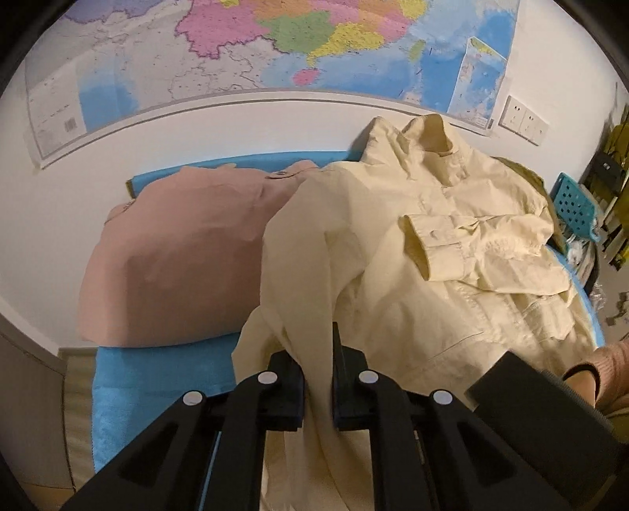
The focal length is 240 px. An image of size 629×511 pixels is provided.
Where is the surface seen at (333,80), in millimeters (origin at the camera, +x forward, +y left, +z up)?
(287, -33, 293)

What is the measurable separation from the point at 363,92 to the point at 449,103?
0.189 meters

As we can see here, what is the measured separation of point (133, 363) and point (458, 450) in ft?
0.882

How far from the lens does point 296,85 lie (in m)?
0.282

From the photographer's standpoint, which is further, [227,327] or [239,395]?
[227,327]

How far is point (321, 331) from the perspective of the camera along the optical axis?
9.4 cm

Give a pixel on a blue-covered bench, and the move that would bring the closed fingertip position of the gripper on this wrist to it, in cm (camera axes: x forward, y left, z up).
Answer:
(157, 377), offset (5.2, 15.0, -7.0)

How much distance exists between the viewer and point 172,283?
182 millimetres

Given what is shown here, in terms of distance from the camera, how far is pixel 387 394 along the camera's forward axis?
0.067 m

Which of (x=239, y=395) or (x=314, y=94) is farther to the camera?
(x=314, y=94)

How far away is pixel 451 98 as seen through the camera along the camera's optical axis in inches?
12.62

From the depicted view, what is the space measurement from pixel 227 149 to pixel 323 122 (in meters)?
0.165

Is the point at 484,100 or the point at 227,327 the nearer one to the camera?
the point at 227,327

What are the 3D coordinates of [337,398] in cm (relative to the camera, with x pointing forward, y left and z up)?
(7.2, -0.8, -4.3)

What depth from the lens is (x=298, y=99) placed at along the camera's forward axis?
306 millimetres

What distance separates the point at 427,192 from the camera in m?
0.337

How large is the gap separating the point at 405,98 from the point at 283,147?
239 mm

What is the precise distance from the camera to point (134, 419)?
15.0 centimetres
